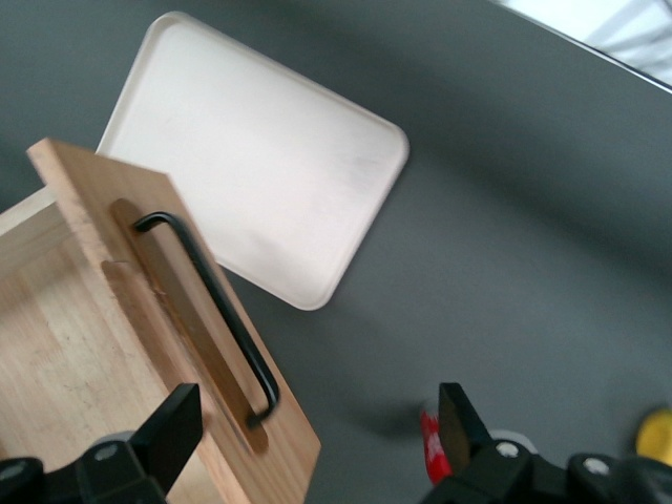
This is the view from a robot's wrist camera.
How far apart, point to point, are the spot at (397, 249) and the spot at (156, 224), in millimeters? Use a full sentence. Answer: A string stretched from the spot at (397, 249) to the spot at (156, 224) would measure 360 millimeters.
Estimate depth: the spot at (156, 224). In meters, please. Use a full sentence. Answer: The range from the camera to the spot at (156, 224) is 0.217 meters.
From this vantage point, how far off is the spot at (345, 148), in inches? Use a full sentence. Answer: The distance from the camera to the spot at (345, 148) is 20.8 inches.
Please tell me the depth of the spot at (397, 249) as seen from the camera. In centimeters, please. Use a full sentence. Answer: Measured from the camera, the spot at (397, 249) is 53.2 centimeters away.
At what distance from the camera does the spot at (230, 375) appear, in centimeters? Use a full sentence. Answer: The range from the camera to the spot at (230, 375) is 21.7 centimeters.
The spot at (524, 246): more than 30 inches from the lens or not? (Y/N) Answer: N
